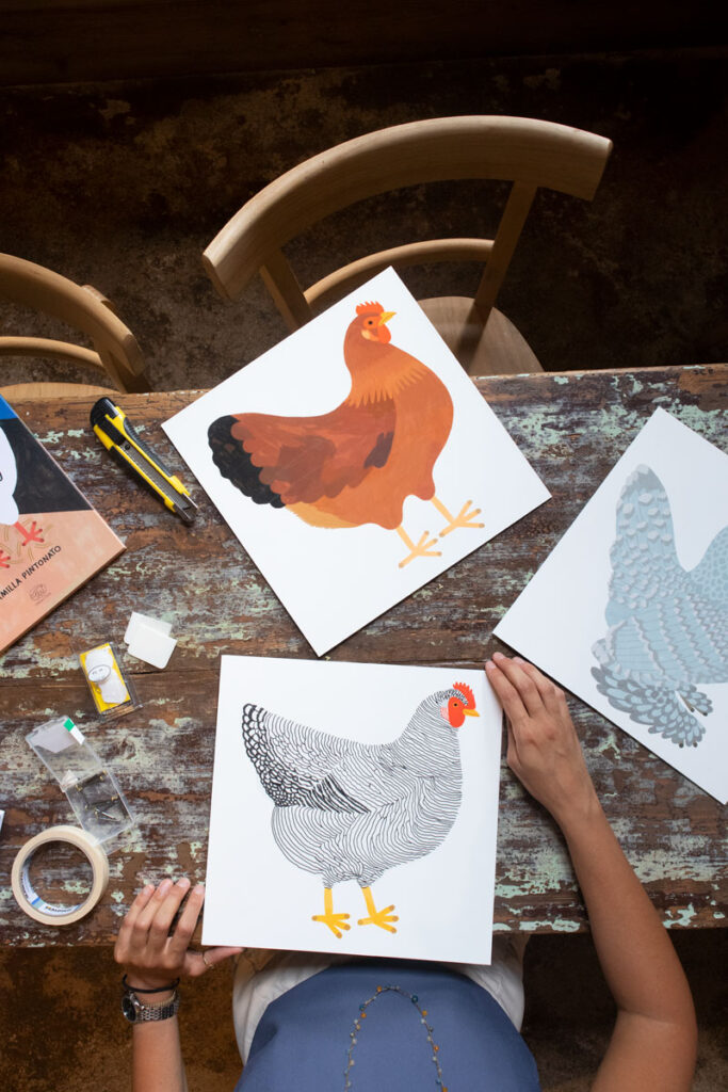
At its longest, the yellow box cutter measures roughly 0.154 m.
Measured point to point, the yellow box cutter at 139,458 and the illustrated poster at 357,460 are 0.224 m apart.
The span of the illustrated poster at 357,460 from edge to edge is 0.286 m.
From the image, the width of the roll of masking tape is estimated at 0.097 m.
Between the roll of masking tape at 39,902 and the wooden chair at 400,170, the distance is 0.830 m.
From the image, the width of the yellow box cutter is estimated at 0.034 m.
